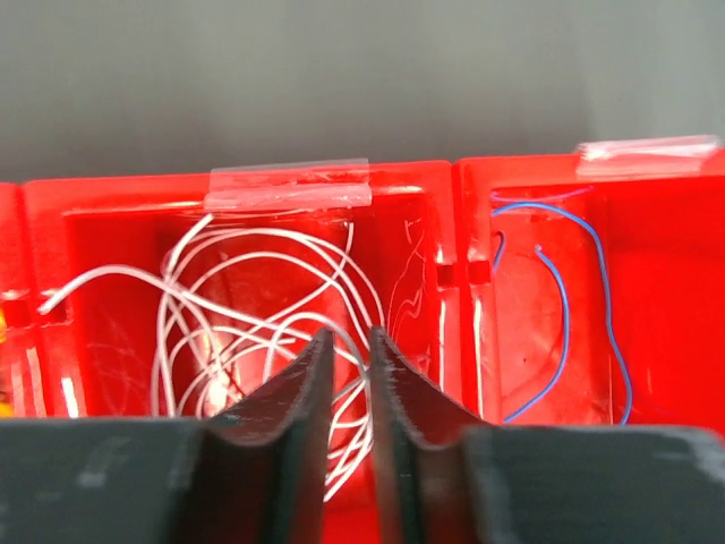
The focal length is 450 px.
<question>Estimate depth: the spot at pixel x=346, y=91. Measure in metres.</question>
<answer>0.202</answer>
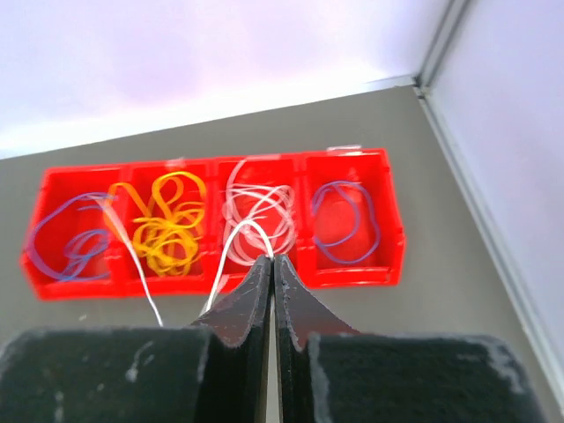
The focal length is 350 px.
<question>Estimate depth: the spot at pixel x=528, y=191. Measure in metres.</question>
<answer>0.456</answer>
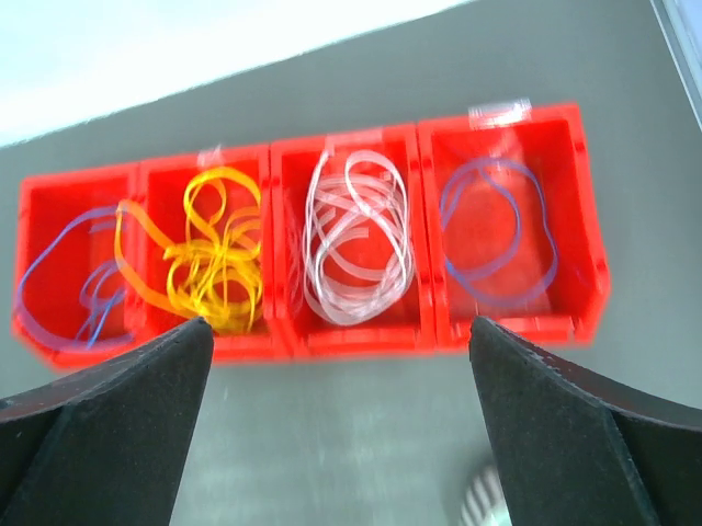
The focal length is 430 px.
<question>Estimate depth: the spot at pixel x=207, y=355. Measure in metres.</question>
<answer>0.144</answer>
